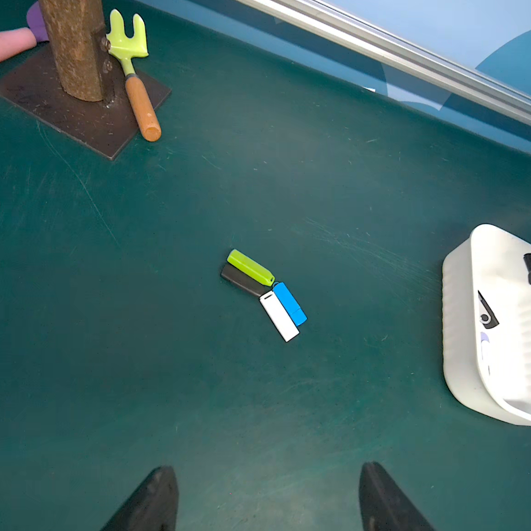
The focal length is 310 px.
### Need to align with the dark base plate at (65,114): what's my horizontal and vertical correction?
233 mm to the left and 90 mm up

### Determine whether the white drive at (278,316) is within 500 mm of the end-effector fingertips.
yes

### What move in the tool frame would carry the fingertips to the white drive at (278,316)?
7 mm to the right, 96 mm down and 226 mm forward

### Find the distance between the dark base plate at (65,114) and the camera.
348 mm

